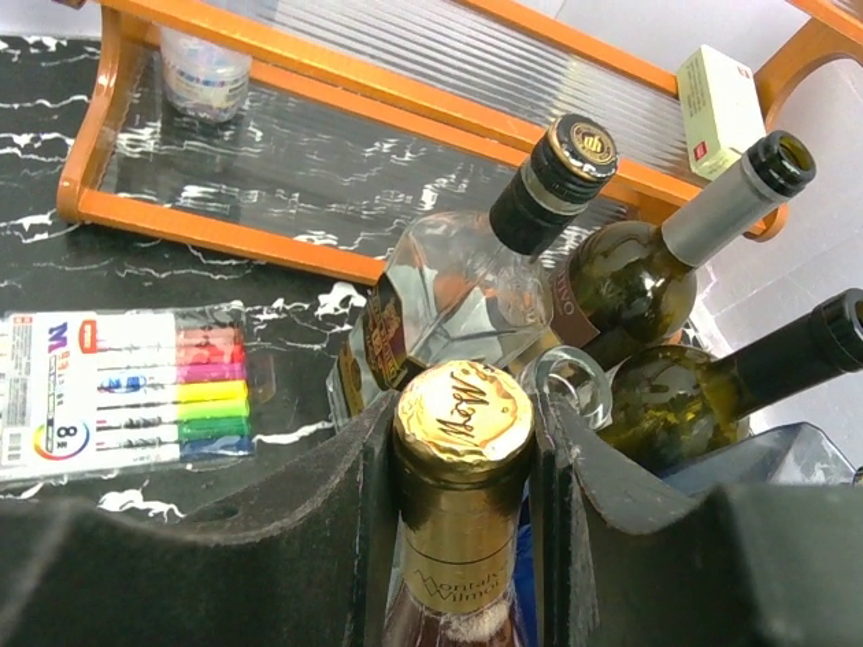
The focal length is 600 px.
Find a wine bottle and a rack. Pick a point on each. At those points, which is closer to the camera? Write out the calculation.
Wine bottle: pixel (463, 421), depth ≈ 11.2 cm
Rack: pixel (410, 92), depth ≈ 35.8 cm
Compare the depths: 11.2 < 35.8
Closer: wine bottle
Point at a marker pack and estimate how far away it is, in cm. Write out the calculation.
Position in the image: (107, 394)
Edge pixels: (100, 311), (119, 473)
Size in pixels = sqrt((119 - 100)^2 + (473 - 311)^2) = 163 px
True size ≈ 10.0 cm
Depth = focal length * true size / size in pixels = 600 * 10.0 / 163 = 36.8 cm
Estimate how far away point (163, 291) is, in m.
0.397
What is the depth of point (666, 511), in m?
0.072
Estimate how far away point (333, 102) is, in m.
0.519
